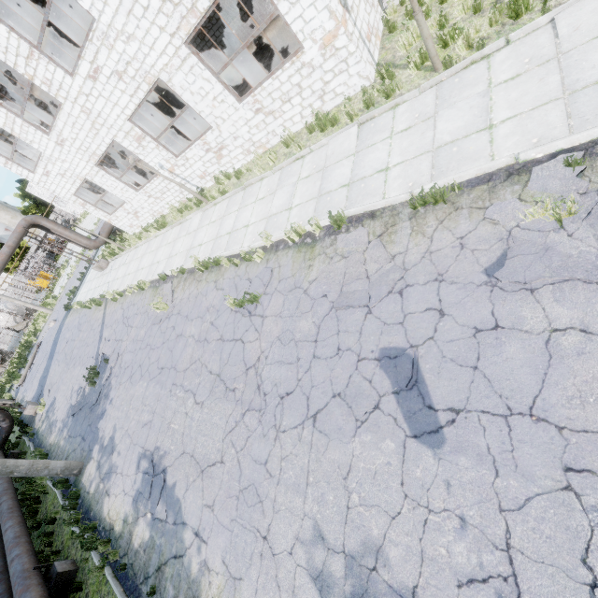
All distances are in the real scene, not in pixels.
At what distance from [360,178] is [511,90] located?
10.2ft

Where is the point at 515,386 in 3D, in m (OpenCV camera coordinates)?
(2.67, 1.08, 3.69)

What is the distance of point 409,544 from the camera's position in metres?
3.75

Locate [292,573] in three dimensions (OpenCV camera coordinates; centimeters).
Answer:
(-9, 417, 454)

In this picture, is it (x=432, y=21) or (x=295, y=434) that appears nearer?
(x=295, y=434)

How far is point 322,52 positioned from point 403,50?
7.14 feet

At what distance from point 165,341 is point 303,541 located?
26.3 ft

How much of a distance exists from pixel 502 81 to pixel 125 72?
10875mm

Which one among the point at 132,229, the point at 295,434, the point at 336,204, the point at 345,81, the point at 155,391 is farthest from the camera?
the point at 132,229

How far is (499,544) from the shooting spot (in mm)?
3236

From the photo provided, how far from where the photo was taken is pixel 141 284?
14.1 m

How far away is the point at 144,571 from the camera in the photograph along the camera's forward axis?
6680 mm

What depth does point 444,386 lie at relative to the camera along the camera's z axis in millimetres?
4203

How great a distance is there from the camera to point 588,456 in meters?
3.07

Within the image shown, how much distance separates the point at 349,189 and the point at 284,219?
7.26ft

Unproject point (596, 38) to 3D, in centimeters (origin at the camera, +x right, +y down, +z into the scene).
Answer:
(474, -415, 477)

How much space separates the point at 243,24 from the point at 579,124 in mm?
18143

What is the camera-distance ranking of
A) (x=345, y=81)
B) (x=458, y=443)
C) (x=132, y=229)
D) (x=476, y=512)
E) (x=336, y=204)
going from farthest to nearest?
(x=132, y=229) → (x=345, y=81) → (x=336, y=204) → (x=458, y=443) → (x=476, y=512)

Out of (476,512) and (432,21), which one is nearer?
(476,512)

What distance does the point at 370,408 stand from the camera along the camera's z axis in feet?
15.5

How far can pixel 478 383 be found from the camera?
3949 millimetres

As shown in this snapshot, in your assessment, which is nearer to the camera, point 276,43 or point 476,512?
point 476,512

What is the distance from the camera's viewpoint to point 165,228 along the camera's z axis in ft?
51.7
